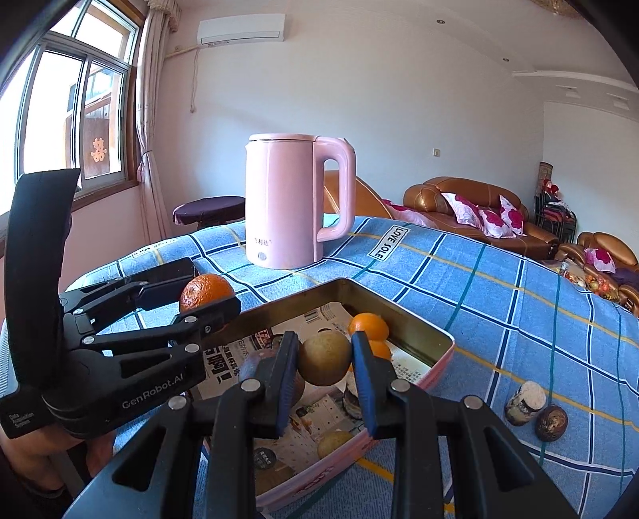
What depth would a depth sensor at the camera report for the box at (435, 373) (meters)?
0.160 meters
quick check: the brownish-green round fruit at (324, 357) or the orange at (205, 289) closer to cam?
the brownish-green round fruit
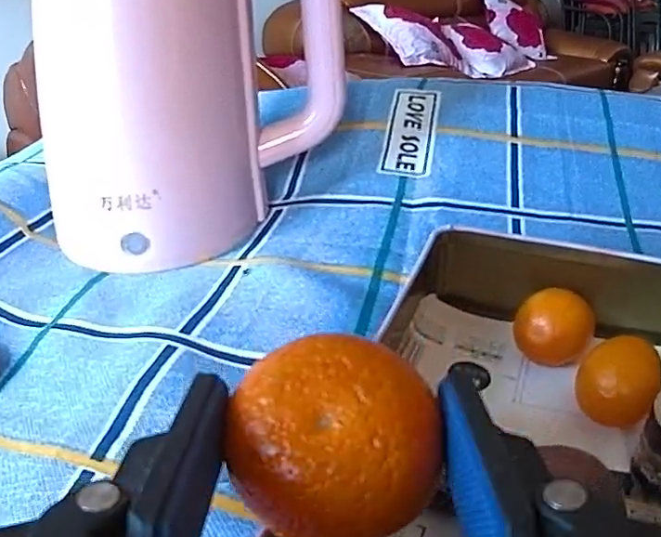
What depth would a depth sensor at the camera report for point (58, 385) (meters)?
0.228 meters
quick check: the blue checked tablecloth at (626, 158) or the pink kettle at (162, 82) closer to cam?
the pink kettle
